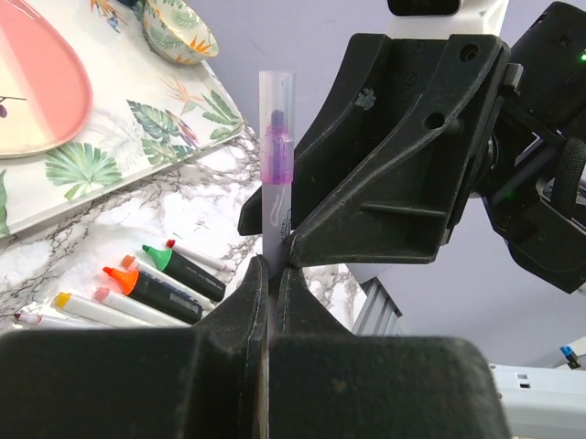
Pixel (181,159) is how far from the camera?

around 17.6 in

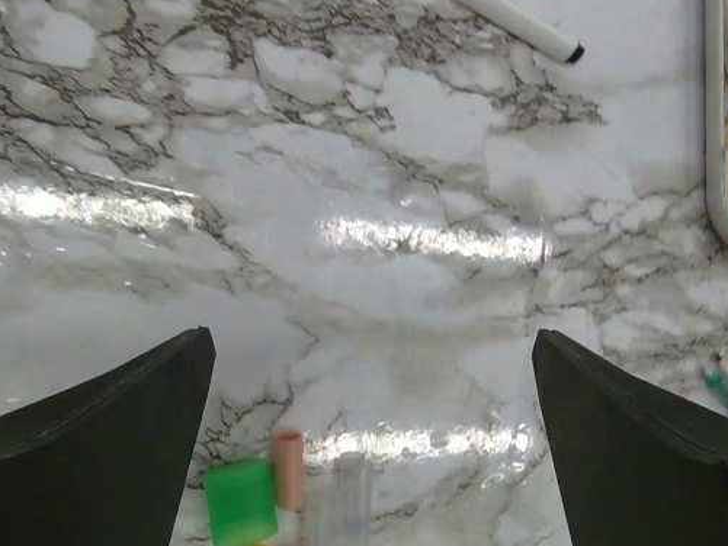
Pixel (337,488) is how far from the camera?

around 10.1 in

